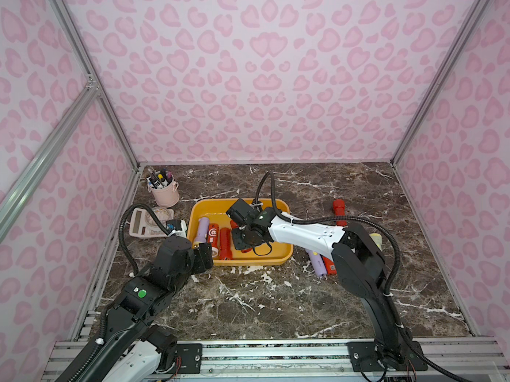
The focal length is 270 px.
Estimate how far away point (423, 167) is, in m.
1.096
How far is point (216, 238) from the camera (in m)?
0.964
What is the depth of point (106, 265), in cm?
95.3
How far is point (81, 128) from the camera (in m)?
0.917
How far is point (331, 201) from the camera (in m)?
1.076
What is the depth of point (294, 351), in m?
0.766
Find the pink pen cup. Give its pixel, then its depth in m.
(167, 196), 1.071 m
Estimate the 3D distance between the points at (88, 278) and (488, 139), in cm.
134.1
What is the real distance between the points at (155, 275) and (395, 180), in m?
1.033
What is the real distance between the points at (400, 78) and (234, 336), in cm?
101.7
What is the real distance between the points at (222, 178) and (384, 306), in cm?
77.9
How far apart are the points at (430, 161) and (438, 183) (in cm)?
9.1
